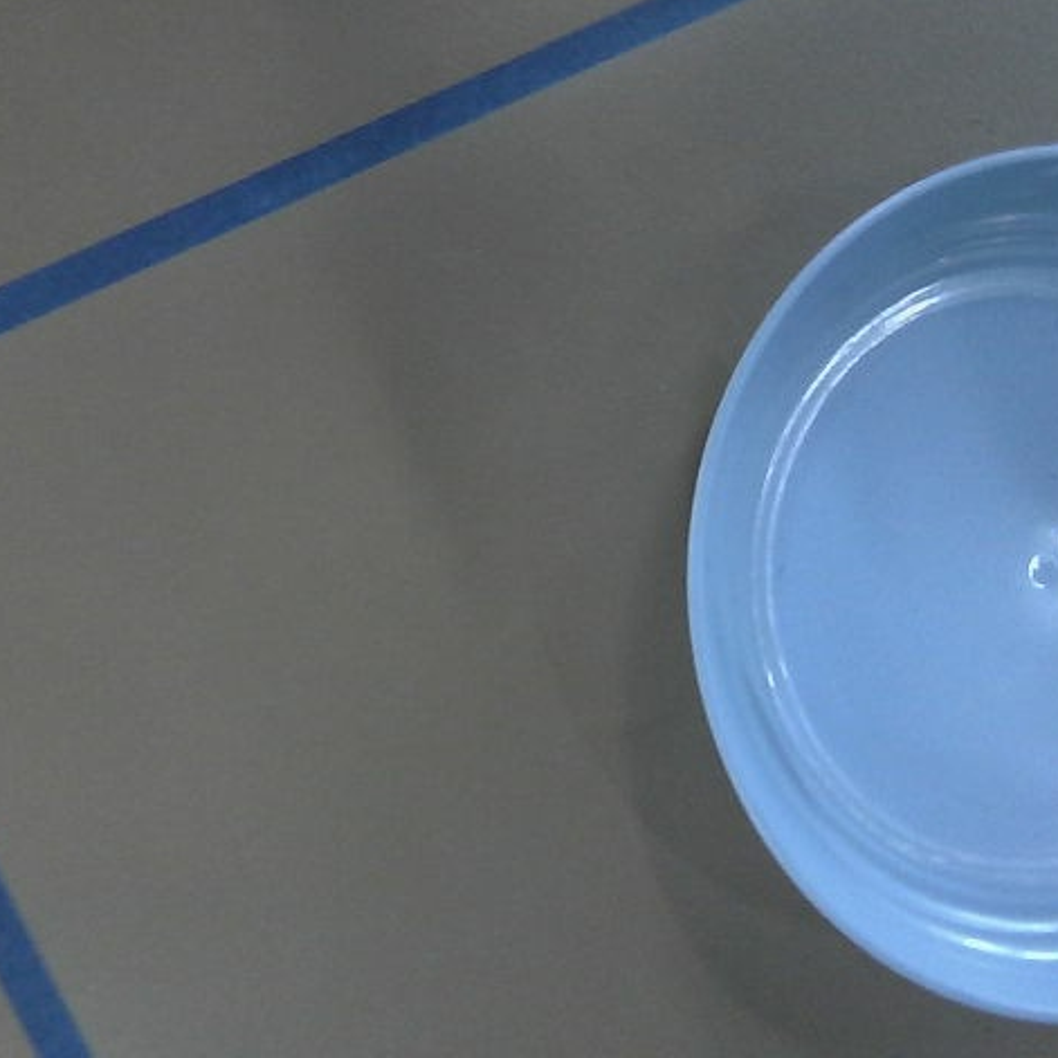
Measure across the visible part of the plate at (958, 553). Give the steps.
Physical span ≈ 18.2 cm
Edge pixels: (959, 167), (959, 998)
Span in pixels = 998 − 167 = 831 px
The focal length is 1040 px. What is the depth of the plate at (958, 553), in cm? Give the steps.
Depth = focal length × physical span ÷ span in pixels = 1040 × 18.2 ÷ 831 = 22.8 cm
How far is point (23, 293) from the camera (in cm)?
23.2
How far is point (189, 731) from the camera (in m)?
0.234
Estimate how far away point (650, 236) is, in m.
0.253
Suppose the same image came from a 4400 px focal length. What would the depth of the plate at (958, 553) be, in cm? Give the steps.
Depth = focal length × physical span ÷ span in pixels = 4400 × 18.2 ÷ 831 = 96.4 cm
